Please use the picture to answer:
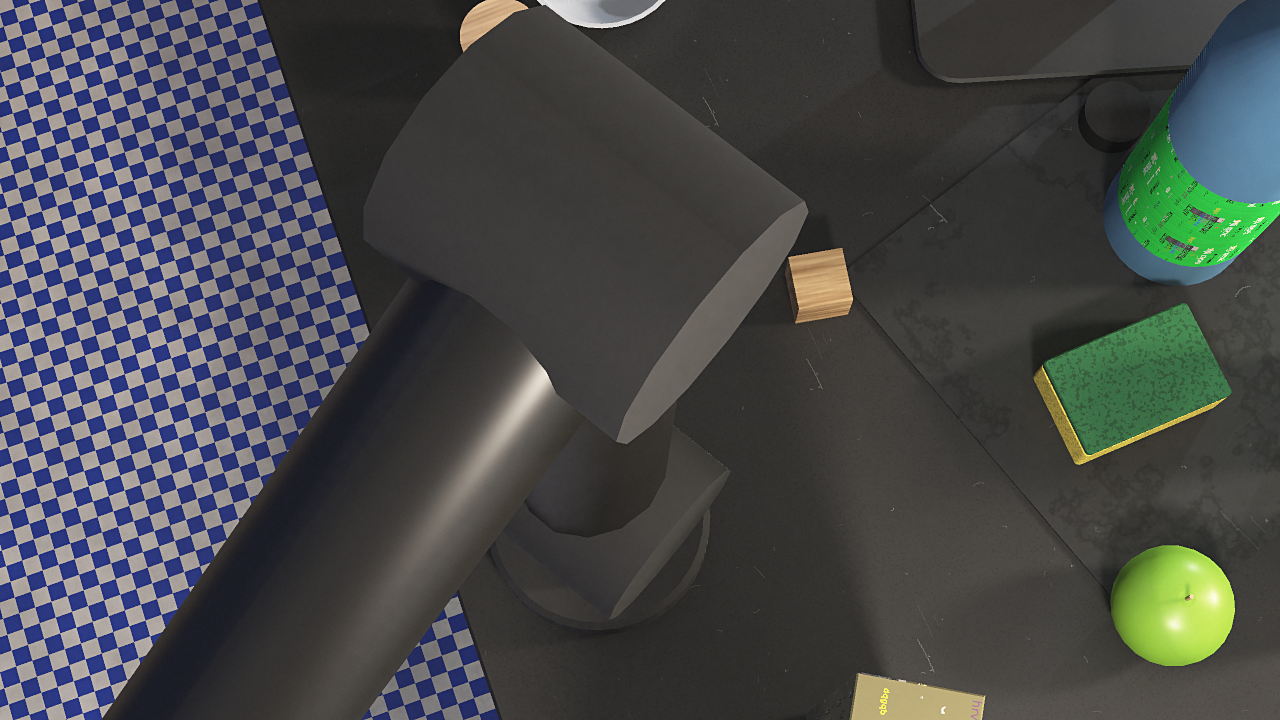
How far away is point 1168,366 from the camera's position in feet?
3.62

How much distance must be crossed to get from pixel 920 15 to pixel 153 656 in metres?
0.71

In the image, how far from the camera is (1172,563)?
3.462 ft

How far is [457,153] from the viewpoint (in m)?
0.58

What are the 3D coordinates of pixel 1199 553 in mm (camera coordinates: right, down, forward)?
(318, 110, 1068)

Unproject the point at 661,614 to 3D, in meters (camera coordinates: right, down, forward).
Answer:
(0.013, 0.149, 1.103)

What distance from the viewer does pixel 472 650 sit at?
1.86m

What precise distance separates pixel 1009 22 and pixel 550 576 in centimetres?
45.4

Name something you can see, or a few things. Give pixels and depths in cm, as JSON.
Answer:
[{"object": "sponge", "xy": [1131, 383], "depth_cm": 110.3}]

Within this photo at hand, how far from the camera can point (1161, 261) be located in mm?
1121

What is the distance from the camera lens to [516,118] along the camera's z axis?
1.891 feet

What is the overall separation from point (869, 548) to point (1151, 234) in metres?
0.25

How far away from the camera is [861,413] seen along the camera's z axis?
1140 millimetres

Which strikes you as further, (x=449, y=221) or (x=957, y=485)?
(x=957, y=485)

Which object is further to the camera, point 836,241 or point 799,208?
point 836,241

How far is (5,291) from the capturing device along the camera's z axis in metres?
1.95

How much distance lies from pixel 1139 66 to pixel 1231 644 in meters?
0.36

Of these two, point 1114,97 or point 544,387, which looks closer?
point 544,387
